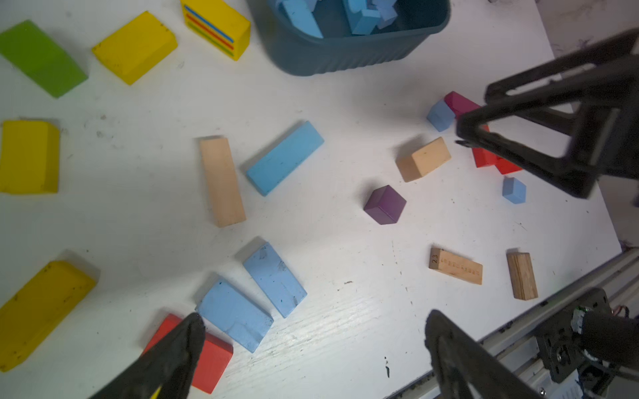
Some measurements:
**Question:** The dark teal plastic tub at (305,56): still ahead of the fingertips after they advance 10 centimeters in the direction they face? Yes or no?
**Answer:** Yes

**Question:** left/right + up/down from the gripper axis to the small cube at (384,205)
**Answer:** 7.4 centimeters to the right, 2.9 centimeters down

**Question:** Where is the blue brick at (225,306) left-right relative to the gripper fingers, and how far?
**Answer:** 7.5 centimeters to the left

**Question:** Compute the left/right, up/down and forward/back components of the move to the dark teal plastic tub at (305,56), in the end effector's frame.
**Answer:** 1.0 centimeters to the left, 10.3 centimeters up, 18.8 centimeters forward

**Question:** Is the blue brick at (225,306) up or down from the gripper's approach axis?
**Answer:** Down

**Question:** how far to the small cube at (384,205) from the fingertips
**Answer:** 16.7 centimeters

